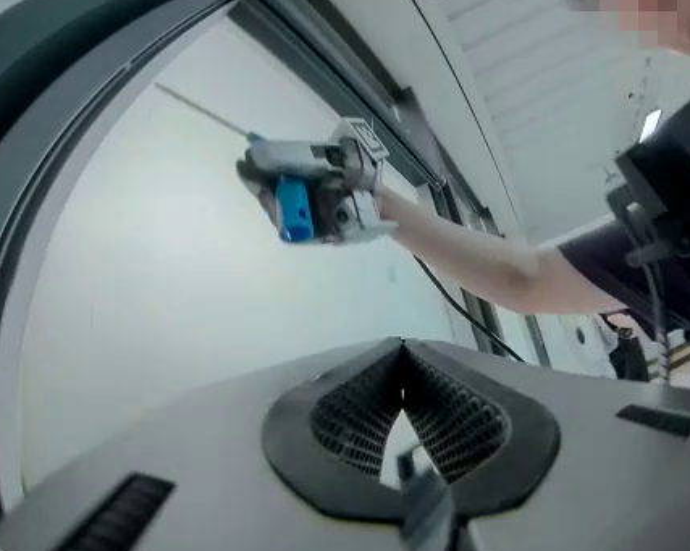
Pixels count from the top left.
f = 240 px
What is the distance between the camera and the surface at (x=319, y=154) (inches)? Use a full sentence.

From the lens, the surface at (x=319, y=154) is about 9.4 in away.

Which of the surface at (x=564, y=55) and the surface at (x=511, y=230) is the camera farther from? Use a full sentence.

Of the surface at (x=564, y=55) and the surface at (x=511, y=230), the one sitting further away is the surface at (x=511, y=230).

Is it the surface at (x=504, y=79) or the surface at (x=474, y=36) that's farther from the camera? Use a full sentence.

Of the two, the surface at (x=504, y=79) and the surface at (x=474, y=36), the farther is the surface at (x=504, y=79).

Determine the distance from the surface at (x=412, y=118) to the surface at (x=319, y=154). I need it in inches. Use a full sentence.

The surface at (x=412, y=118) and the surface at (x=319, y=154) are 41.4 in apart.

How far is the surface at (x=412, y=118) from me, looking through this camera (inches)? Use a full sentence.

Looking through the camera, the surface at (x=412, y=118) is about 39.4 in away.

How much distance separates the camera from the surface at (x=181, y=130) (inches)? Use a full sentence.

The surface at (x=181, y=130) lies at roughly 9.9 in from the camera.

